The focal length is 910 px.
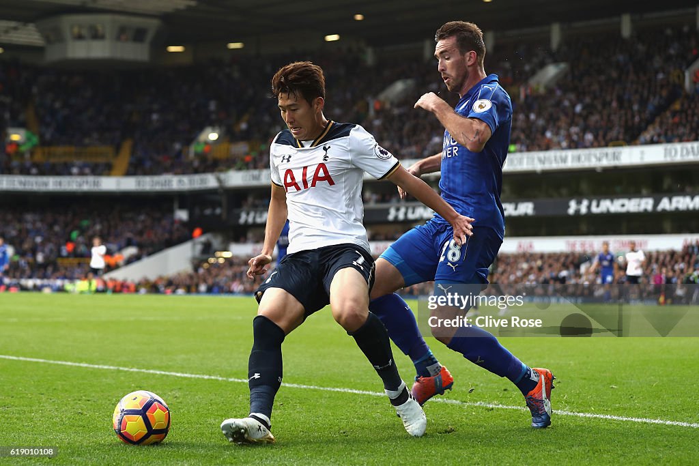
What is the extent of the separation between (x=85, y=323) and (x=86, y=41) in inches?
1353

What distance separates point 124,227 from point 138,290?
338 inches

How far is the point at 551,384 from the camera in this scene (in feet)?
17.7

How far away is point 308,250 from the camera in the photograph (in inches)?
197

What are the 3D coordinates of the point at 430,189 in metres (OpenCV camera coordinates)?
(0.43, -0.23, 4.86)

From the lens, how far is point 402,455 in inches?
169

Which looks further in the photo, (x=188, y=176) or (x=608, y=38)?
(x=188, y=176)

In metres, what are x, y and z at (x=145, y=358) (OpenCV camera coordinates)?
(-2.18, 1.34, 9.78)

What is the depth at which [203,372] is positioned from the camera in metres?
8.45

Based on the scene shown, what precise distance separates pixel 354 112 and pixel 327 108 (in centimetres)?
131

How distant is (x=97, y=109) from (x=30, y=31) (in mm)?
5912

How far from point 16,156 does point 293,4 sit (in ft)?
58.3

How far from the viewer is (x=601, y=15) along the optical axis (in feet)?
134

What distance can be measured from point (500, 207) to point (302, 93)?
1.40 m

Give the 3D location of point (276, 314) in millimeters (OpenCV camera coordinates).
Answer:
(-384, 432, 4828)

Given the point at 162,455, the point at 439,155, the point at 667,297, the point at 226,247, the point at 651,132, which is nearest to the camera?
the point at 162,455

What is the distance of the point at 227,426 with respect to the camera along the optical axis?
436cm

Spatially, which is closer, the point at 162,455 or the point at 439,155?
the point at 162,455

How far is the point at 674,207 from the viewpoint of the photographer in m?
33.7

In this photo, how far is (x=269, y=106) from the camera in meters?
47.2

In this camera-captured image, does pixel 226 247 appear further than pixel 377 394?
Yes

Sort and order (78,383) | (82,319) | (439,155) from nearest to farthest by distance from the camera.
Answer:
(439,155)
(78,383)
(82,319)

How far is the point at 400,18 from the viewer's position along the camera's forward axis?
43375mm
